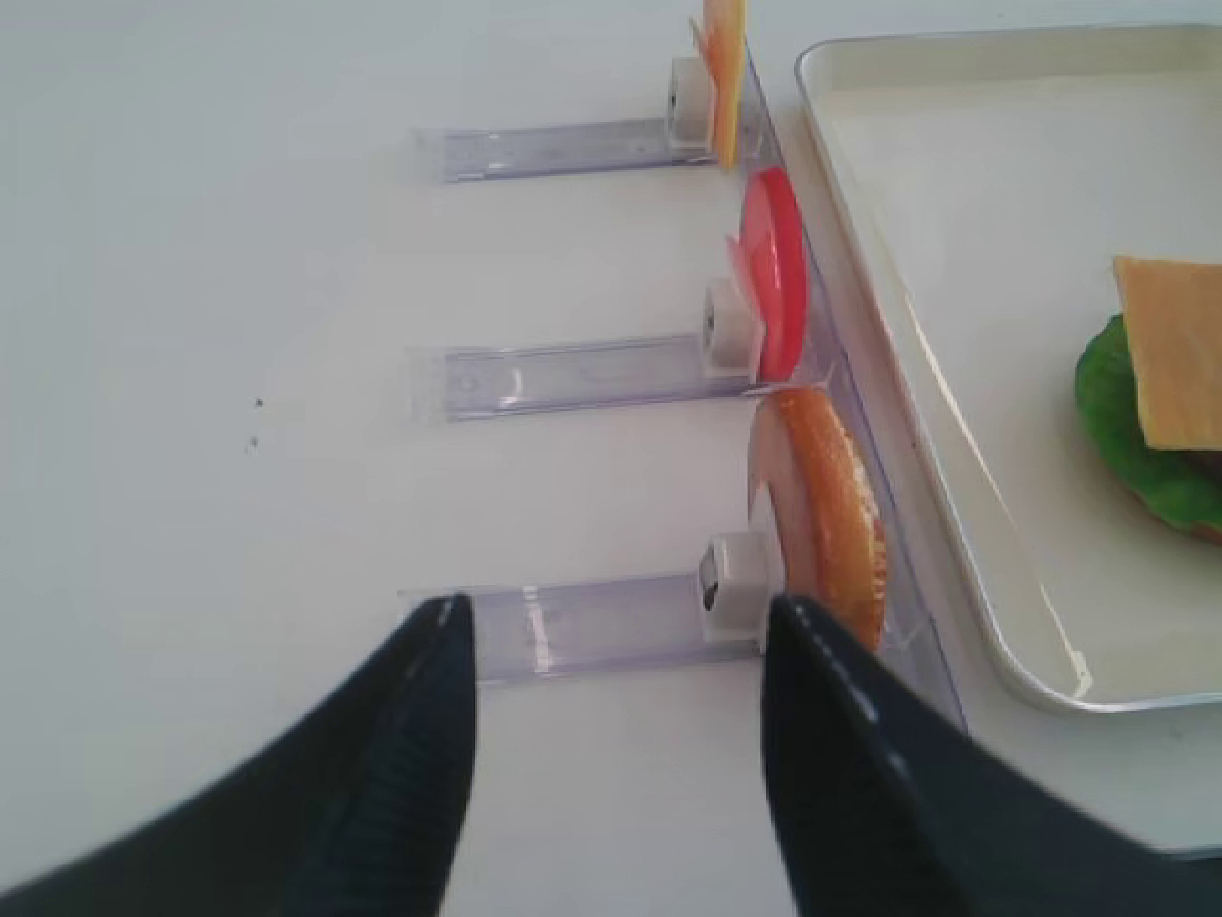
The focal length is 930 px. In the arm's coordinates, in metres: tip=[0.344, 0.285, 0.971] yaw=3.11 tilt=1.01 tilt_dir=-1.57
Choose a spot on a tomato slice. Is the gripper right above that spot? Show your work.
Tomato slice: at (772, 295)
Going straight down, the gripper lands at: (643, 905)
Gap right in the picture ≈ 0.053 m
Gap up in the picture ≈ 0.192 m
Picture right, in the arm's axes = (cos(yaw), sin(yaw)) = (cos(3.11), sin(3.11)) = (-1.000, 0.032)
Picture up, in the arm's axes = (-sin(yaw), cos(yaw)) = (-0.032, -1.000)
Move = gap right × picture right + gap up × picture up = 0.053 × (-1.000, 0.032) + 0.192 × (-0.032, -1.000) = (-0.059, -0.190) m
New position = tip + move = (0.344, 0.285) + (-0.059, -0.190) = (0.285, 0.095) m
Distance to move = √((-0.059)² + (-0.190)²) = 0.199 m
Lined up (within 0.02 m)? 0.199 ≥ 0.02, so no
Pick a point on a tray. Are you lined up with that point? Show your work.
Tray: at (993, 612)
Going straight down, the gripper lands at: (643, 905)
Gap right in the picture ≈ 0.119 m
Gap up in the picture ≈ 0.084 m
Picture right, in the arm's axes = (cos(yaw), sin(yaw)) = (cos(3.11), sin(3.11)) = (-1.000, 0.032)
Picture up, in the arm's axes = (-sin(yaw), cos(yaw)) = (-0.032, -1.000)
Move = gap right × picture right + gap up × picture up = 0.119 × (-1.000, 0.032) + 0.084 × (-0.032, -1.000) = (-0.122, -0.080) m
New position = tip + move = (0.344, 0.285) + (-0.122, -0.080) = (0.222, 0.205) m
Distance to move = √((-0.122)² + (-0.080)²) = 0.146 m
Lined up (within 0.02 m)? 0.146 ≥ 0.02, so no
